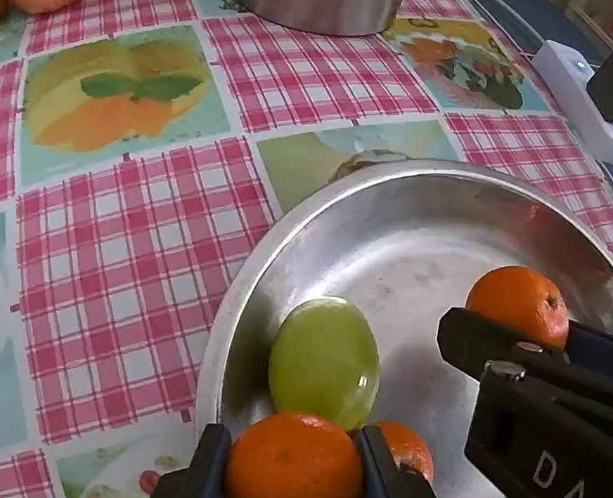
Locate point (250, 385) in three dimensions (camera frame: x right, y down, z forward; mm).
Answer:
(-19, 47, 143)

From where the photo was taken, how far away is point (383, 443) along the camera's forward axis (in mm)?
98

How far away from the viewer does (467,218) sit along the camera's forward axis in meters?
0.201

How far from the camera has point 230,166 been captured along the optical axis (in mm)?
207

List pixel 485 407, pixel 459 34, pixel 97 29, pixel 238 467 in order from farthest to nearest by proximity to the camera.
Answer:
pixel 459 34, pixel 97 29, pixel 238 467, pixel 485 407

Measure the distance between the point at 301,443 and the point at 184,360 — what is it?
0.269ft

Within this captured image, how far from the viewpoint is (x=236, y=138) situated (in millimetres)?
215

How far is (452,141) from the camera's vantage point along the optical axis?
0.245m

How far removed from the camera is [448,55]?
0.959 feet

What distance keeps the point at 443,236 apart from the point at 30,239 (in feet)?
0.643

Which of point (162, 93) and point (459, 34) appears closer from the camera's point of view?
point (162, 93)

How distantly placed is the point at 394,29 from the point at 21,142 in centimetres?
26.8

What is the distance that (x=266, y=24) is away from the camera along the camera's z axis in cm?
27.6

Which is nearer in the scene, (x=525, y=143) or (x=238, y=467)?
(x=238, y=467)

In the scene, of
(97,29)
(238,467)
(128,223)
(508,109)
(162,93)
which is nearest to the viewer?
(238,467)

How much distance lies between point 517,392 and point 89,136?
0.719 feet

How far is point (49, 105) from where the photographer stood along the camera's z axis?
20.8cm

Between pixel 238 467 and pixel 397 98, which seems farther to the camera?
pixel 397 98

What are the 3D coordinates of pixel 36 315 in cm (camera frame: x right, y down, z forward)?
(-11.5, 2.4, 15.6)

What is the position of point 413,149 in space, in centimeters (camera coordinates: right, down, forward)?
(6.0, -5.8, 23.5)

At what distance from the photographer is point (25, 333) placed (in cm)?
15.2

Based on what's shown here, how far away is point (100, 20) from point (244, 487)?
308 millimetres

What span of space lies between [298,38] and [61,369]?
0.804 ft
